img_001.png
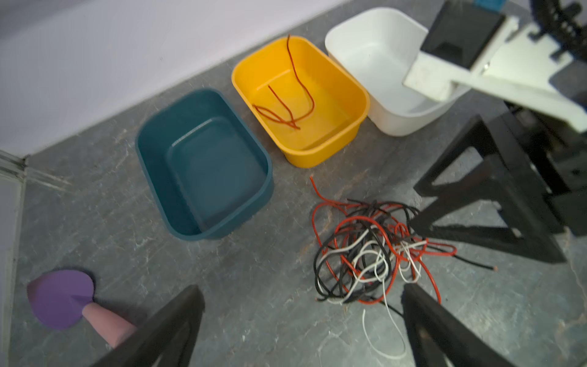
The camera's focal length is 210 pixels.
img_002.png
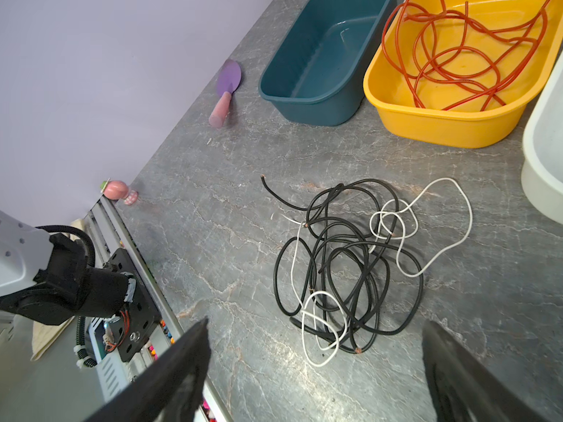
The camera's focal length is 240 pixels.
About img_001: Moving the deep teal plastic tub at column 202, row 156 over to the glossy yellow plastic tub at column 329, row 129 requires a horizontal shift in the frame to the right.
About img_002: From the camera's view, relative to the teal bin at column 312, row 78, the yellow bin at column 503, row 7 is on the right.
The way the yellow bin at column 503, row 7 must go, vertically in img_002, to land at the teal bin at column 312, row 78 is down.
